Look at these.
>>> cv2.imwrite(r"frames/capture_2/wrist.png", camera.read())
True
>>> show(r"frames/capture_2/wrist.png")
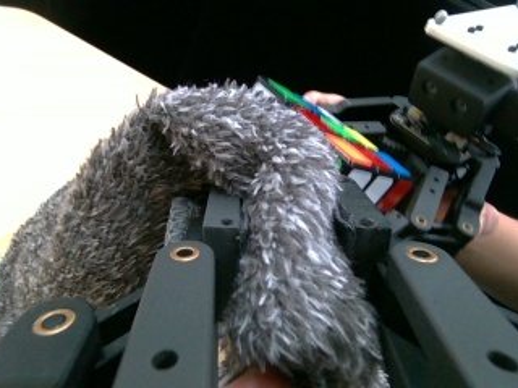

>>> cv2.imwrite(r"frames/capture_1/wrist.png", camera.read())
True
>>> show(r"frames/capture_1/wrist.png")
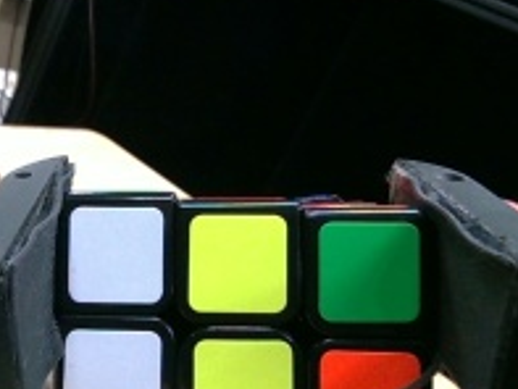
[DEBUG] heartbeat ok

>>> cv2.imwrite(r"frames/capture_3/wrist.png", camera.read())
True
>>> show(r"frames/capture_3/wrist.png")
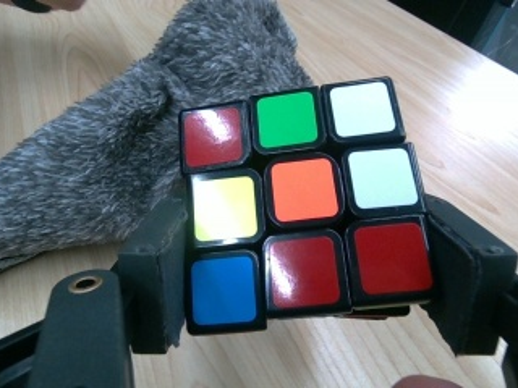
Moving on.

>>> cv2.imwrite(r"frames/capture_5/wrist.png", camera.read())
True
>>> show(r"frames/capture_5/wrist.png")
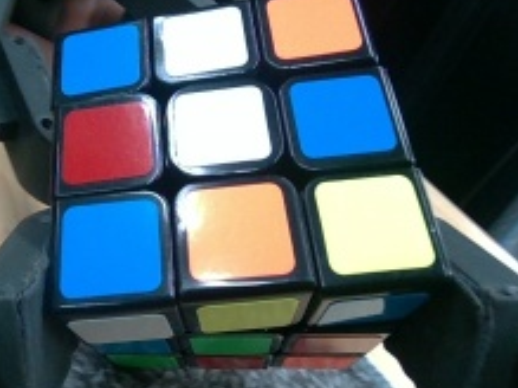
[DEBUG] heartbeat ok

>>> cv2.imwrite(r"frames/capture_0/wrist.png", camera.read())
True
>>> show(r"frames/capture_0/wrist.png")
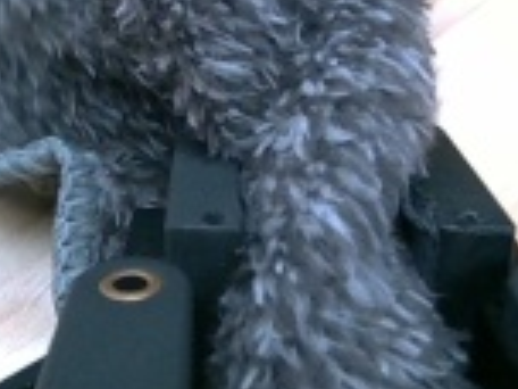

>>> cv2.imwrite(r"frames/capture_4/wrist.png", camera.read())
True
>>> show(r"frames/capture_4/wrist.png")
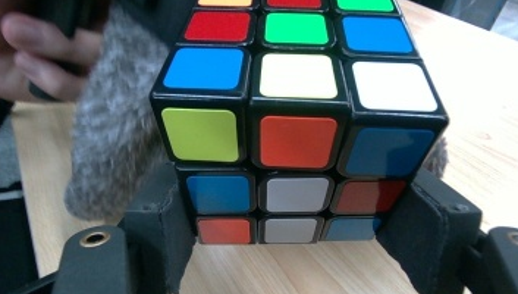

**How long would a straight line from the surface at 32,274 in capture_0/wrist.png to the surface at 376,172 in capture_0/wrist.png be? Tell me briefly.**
About 0.057 m, straight-line.

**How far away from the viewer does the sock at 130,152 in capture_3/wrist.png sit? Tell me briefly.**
The sock at 130,152 in capture_3/wrist.png sits about 0.173 m away.

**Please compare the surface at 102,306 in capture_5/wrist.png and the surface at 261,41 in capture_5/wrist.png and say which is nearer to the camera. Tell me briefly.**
The surface at 102,306 in capture_5/wrist.png is nearer.

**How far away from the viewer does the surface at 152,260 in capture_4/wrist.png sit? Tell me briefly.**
Roughly 0.067 m.

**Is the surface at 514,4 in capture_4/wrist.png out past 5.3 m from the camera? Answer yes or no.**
no

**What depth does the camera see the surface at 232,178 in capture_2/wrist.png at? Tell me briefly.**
About 0.090 m.

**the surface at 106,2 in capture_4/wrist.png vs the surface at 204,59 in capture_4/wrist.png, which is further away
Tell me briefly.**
That would be the surface at 106,2 in capture_4/wrist.png.

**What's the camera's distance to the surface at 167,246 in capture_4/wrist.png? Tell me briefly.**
0.069 m from the camera.

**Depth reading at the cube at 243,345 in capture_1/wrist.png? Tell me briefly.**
Roughly 0.092 m from the viewpoint.

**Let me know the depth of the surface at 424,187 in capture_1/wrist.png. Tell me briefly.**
Around 0.099 m.

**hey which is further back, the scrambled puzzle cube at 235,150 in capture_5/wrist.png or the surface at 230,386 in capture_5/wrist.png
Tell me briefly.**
I think the surface at 230,386 in capture_5/wrist.png.

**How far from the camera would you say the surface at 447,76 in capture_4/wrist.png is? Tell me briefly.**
Somewhere near 0.363 m.

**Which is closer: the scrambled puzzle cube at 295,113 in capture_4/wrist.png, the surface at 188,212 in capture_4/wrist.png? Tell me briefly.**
The scrambled puzzle cube at 295,113 in capture_4/wrist.png is nearer.

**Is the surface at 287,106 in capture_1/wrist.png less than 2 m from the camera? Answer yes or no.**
yes

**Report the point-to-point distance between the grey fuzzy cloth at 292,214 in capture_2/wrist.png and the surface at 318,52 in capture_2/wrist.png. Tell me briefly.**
I'd say 1.102 m.

